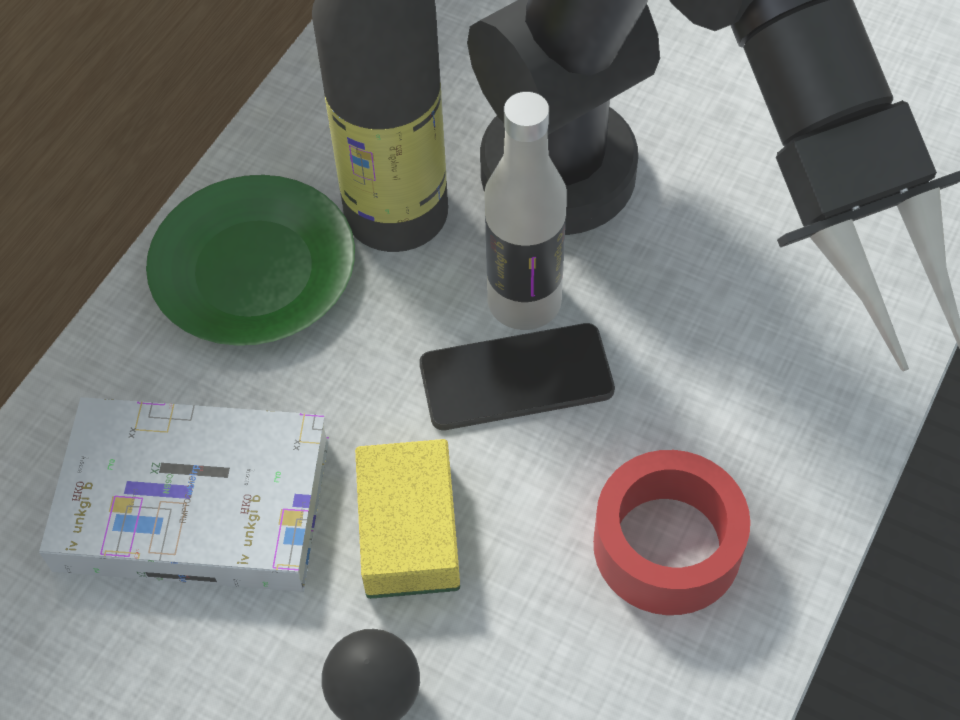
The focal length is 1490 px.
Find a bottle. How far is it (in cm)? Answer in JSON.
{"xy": [525, 221], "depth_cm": 107.2}
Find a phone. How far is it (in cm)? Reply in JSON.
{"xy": [516, 376], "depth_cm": 116.0}
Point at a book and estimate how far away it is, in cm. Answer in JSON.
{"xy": [187, 494], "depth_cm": 108.3}
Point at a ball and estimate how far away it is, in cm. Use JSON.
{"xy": [370, 676], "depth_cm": 97.7}
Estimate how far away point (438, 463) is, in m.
1.09
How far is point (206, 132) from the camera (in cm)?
175.1
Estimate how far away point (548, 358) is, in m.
1.17
